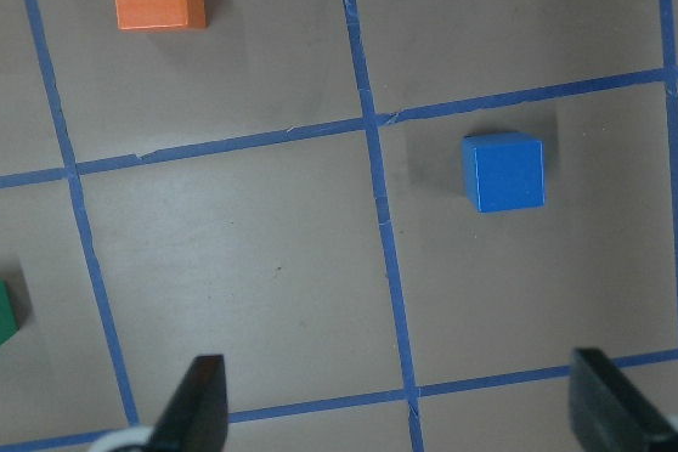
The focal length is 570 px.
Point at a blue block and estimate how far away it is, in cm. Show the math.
Pixel: (502, 163)
Endpoints: (500, 134), (507, 209)
Size in the image = sqrt((507 - 500)^2 + (209 - 134)^2) = 75 px
Physical size ≈ 5.6 cm
Depth = focal length * physical size / size in the image = 570 * 5.6 / 75 = 42.6 cm
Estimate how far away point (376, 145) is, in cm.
45.3
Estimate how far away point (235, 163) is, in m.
0.457
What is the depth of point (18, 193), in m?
0.463
